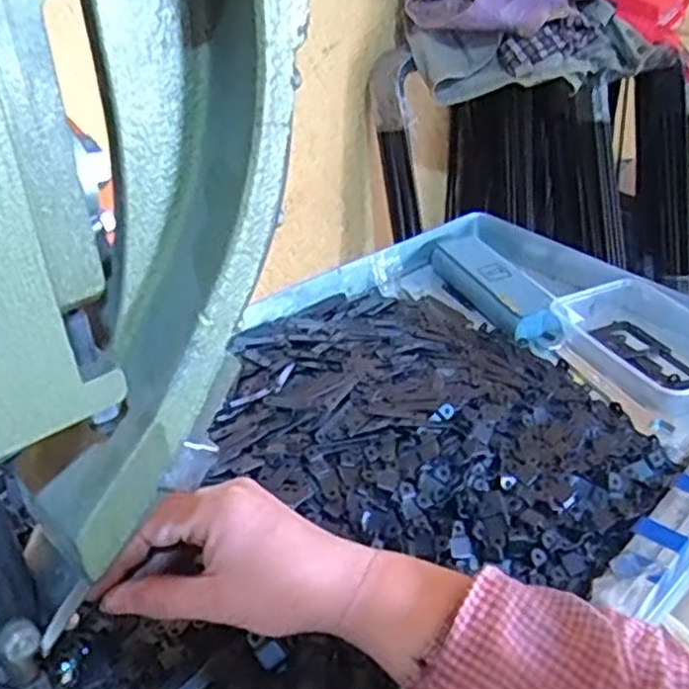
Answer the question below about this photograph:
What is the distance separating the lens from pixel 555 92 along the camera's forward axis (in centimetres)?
146.6

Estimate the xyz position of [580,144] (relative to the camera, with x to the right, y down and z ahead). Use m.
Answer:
(0.479, -0.404, 1.508)

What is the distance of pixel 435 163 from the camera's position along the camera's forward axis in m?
1.866

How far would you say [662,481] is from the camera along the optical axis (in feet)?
1.739

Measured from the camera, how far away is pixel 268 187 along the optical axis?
0.247m

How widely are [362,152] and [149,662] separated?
134.6 centimetres

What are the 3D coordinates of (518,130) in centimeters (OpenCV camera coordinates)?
(37.2, -45.3, 159.9)

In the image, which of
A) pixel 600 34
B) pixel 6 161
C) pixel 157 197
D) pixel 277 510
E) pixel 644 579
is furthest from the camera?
pixel 600 34

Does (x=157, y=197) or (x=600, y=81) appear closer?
(x=157, y=197)

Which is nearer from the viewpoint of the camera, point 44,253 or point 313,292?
point 44,253

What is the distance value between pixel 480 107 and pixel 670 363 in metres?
1.130

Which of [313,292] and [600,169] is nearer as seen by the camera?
[313,292]

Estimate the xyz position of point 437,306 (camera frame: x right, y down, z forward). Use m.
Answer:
(0.091, -0.036, 0.726)

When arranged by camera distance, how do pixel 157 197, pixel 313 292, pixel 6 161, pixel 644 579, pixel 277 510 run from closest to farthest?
pixel 6 161 → pixel 157 197 → pixel 277 510 → pixel 644 579 → pixel 313 292

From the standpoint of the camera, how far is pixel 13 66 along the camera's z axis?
0.615 ft

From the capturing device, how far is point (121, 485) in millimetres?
261

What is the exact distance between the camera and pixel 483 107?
5.378 feet

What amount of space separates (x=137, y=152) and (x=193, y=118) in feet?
0.071

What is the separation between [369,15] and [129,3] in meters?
1.388

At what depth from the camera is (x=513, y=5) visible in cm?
137.0

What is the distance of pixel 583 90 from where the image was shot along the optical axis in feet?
4.734

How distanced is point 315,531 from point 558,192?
1397 mm

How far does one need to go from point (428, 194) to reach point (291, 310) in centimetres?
126.3
